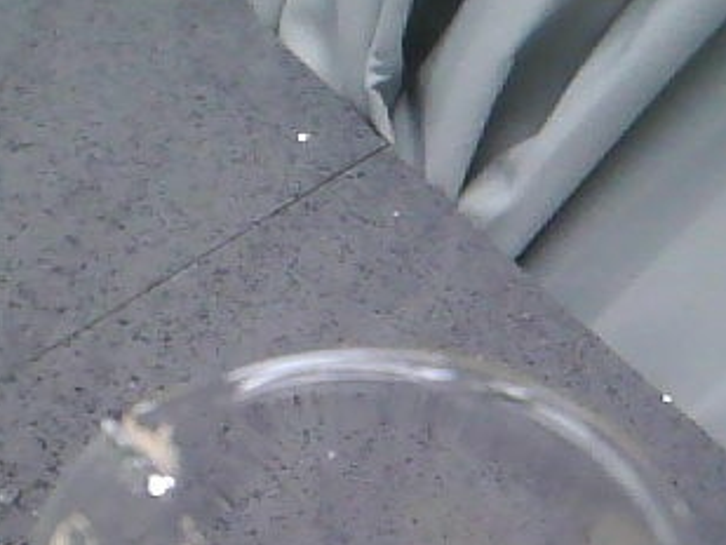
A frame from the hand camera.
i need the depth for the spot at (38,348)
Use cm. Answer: 38.4
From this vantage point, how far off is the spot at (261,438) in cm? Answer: 10.1
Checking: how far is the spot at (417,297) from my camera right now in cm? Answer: 50.7
